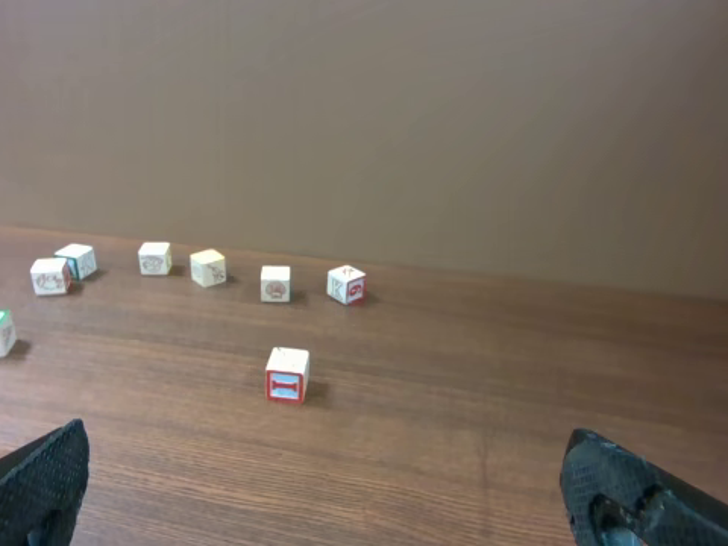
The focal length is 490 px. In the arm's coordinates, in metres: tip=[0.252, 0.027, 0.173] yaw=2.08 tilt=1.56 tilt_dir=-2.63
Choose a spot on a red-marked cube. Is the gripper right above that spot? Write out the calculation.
Red-marked cube: at (287, 376)
Going straight down, the gripper lands: below the picture
Gap right in the picture: about -0.023 m
Gap up in the picture: about 0.234 m
Picture right, in the arm's axes = (cos(yaw), sin(yaw)) = (cos(2.08), sin(2.08)) = (-0.487, 0.873)
Picture up, in the arm's axes = (-sin(yaw), cos(yaw)) = (-0.873, -0.487)
Move = gap right * picture right + gap up * picture up = -0.023 * (-0.487, 0.873) + 0.234 * (-0.873, -0.487) = (-0.193, -0.134) m
Goal = tip + move = (0.252, 0.027) + (-0.193, -0.134) = (0.059, -0.107) m
Distance to move = sqrt((-0.193)^2 + (-0.134)^2) = 0.235 m
Lined up (within 0.02 m)? 0.235 >= 0.02, so no
